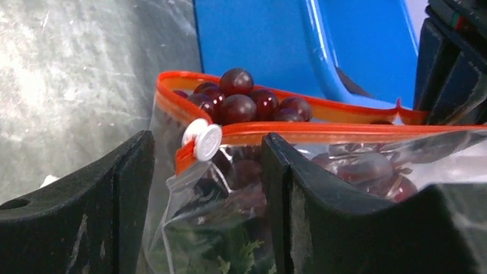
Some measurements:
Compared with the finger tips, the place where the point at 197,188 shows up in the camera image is lower.
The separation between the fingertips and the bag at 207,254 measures 4.8 cm.
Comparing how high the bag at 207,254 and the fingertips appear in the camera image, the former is lower.
